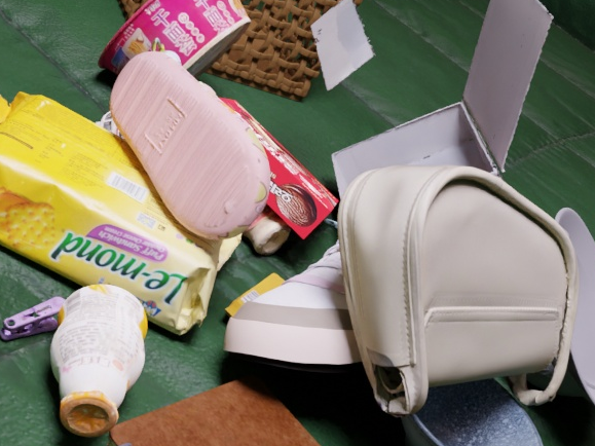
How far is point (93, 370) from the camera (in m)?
0.593
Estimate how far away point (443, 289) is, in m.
0.671
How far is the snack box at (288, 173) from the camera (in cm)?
93.1
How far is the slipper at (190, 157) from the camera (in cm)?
77.2
